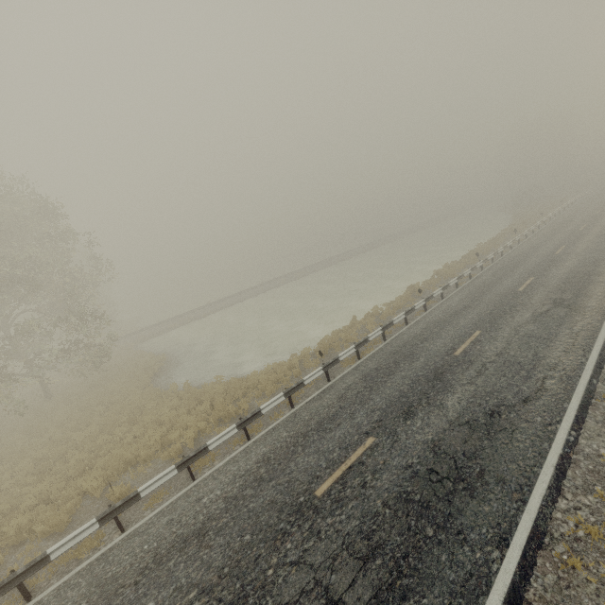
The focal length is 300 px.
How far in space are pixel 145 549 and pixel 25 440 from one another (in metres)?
13.8

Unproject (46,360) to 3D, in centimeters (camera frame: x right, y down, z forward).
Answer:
(-1646, 374, 1947)

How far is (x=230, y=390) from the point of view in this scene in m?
14.8

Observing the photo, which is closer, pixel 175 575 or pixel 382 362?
pixel 175 575

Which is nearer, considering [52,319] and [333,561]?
[333,561]

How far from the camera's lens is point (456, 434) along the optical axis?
306 inches

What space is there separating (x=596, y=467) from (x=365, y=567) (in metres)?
5.14

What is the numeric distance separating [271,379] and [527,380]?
959cm

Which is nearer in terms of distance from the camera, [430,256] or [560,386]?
[560,386]

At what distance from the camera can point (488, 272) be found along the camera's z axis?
2061 centimetres

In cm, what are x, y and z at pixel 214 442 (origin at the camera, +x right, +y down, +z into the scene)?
(-277, 440, 948)

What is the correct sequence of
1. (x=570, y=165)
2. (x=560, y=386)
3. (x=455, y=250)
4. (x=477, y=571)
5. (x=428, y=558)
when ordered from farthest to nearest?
1. (x=570, y=165)
2. (x=455, y=250)
3. (x=560, y=386)
4. (x=428, y=558)
5. (x=477, y=571)

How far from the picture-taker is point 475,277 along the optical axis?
20.5 meters

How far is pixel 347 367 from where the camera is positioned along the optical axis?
1362 cm

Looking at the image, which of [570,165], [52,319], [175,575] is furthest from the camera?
[570,165]

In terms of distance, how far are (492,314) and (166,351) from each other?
83.7 feet

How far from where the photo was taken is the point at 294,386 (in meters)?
11.3

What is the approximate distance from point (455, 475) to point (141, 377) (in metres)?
20.2

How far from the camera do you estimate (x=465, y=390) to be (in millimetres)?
9273

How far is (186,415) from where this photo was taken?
1309cm

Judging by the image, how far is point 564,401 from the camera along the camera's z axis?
789 cm

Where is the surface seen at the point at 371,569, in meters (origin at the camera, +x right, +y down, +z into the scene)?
(1.22, 4.75, 5.38)
